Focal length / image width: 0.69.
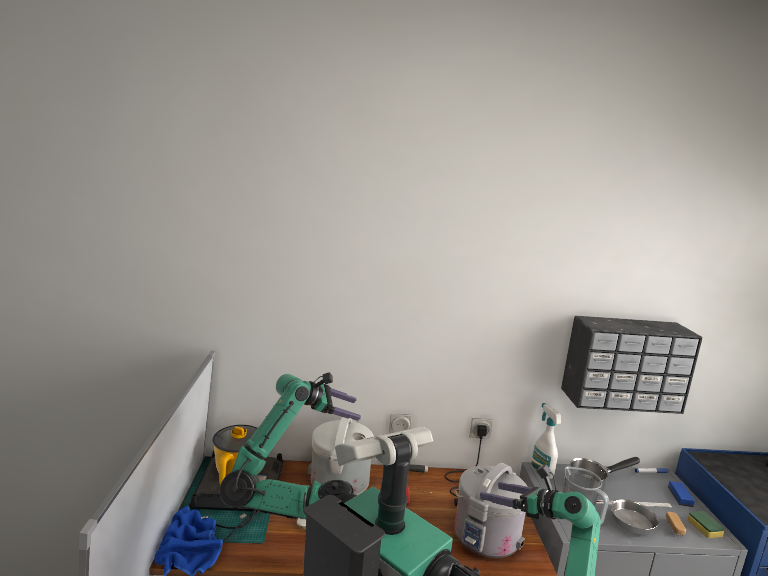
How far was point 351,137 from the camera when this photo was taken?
1.802 m

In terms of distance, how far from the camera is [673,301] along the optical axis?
6.582 feet

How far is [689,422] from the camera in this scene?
7.036ft

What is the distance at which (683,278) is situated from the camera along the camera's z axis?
198.4 cm

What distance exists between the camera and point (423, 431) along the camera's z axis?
121.9cm

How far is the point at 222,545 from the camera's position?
163.8cm

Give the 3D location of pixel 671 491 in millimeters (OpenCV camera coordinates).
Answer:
(1086, 769, 2018)

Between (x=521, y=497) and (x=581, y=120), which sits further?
(x=581, y=120)

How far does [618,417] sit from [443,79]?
1456 millimetres

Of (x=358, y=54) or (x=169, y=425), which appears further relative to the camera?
(x=358, y=54)

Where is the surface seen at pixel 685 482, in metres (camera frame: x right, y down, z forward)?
(1.191, 0.768, 2.111)

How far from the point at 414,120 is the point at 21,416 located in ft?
5.962

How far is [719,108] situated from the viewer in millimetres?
1829

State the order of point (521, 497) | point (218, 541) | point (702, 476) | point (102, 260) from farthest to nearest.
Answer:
point (702, 476), point (102, 260), point (218, 541), point (521, 497)

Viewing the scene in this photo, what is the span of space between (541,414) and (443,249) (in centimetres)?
78.0

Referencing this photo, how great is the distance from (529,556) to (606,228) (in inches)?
44.98

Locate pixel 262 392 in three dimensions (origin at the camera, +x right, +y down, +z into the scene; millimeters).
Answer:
(-462, 397, 2031)

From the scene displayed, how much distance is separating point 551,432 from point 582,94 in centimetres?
121.8

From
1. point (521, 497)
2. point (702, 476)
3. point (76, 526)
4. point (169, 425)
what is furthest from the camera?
point (76, 526)

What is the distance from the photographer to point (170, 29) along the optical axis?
5.552ft

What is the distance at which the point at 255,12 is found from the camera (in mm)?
1690

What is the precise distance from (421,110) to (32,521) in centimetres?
218.8

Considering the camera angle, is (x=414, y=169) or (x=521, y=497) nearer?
(x=521, y=497)
